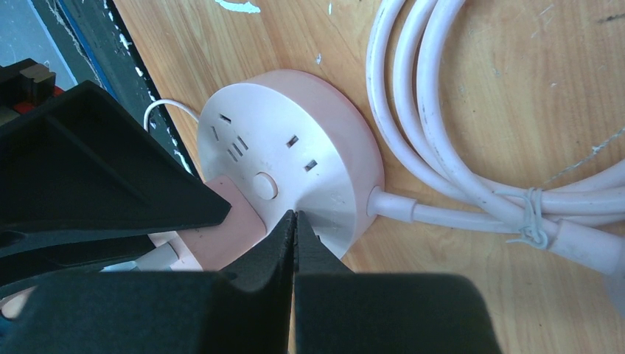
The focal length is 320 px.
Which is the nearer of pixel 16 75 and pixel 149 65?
pixel 16 75

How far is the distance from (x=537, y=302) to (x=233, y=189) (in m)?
0.147

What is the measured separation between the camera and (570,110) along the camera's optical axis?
0.318ft

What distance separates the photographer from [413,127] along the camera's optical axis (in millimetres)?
122

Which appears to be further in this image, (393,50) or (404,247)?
(404,247)

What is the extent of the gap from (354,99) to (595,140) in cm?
8.4

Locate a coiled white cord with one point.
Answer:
(442, 147)

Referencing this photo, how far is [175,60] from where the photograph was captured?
0.675 ft

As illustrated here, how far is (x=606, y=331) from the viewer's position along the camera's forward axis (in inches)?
4.66

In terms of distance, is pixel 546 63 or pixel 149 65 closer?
pixel 546 63

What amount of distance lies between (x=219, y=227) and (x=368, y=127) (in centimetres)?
8.5

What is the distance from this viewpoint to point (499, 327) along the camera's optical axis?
0.146 metres

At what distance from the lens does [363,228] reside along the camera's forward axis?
0.144m

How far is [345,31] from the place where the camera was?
12.9 cm

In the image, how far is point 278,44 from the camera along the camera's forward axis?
0.496ft

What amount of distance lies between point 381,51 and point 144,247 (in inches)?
5.40

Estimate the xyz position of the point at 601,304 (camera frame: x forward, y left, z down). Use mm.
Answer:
(115, -107, 47)

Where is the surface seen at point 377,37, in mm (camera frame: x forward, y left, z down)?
(117, -25, -51)
